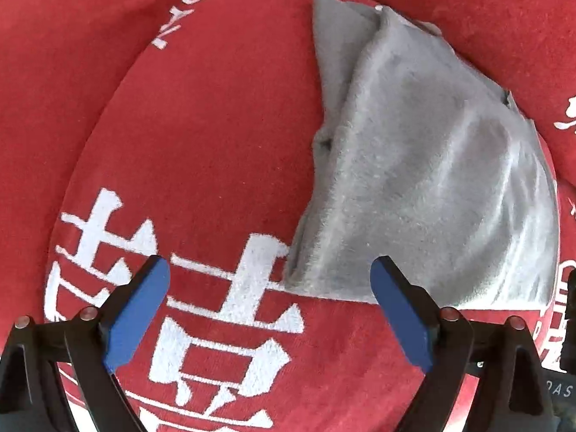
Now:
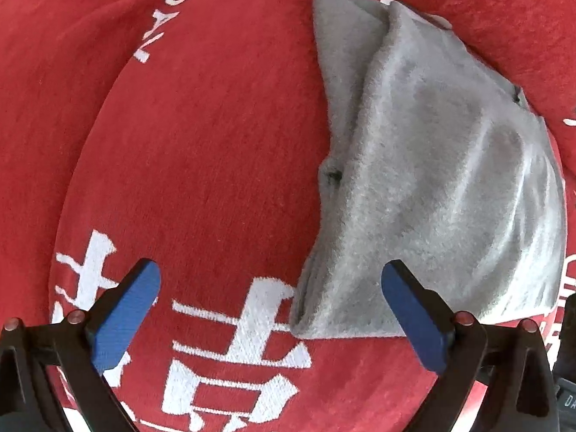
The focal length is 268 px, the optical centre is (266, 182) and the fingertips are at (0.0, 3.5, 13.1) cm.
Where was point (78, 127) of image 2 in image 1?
[97, 101]
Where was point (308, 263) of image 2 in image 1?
[302, 221]
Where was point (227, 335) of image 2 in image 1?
[222, 290]
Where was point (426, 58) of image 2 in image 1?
[415, 55]
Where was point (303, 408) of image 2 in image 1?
[295, 381]
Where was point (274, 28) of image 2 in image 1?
[278, 26]
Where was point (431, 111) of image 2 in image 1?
[417, 98]
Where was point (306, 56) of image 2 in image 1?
[306, 50]
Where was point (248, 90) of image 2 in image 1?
[253, 76]
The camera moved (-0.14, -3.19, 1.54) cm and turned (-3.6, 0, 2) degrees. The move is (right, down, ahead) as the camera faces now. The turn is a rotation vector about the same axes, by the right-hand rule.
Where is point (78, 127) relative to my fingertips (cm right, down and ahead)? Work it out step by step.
In image 1: (97, 101)
Lens distortion: too large to triangulate
Depth by eye ≈ 15.8 cm
Right of the camera ≈ -13.9 cm
Down from the camera ≈ -4.0 cm
From the fingertips = (right, down, depth) − fingertips = (-13.9, -4.0, 15.8) − (0.0, 3.5, 13.1) = (-13.9, -7.5, 2.7) cm
Between the fingers? no
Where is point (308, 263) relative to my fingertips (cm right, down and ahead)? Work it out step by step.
In image 1: (302, 221)
Lens distortion: small
Corrected for the turn = (302, 221) rotated by (3.6, 0, -2) degrees = (303, 203)
Disparity in y = 203 − 263 = -60 px
Pixels from centre = 203 − 182 = 21 px
Depth = (focal length × move down − pixels from centre × move ahead) ÷ disparity = (268 × (-3.19) − 21 × 1.54) ÷ (-60) = (-854.92 − 32.34) ÷ (-60) = -887.26 ÷ (-60) = 14.8 cm
Right of the camera ≈ 2.4 cm
Down from the camera ≈ 4.7 cm
From the fingertips = (right, down, depth) − fingertips = (2.4, 4.7, 14.8) − (0.0, 3.5, 13.1) = (2.4, 1.2, 1.7) cm
Between the fingers? maybe
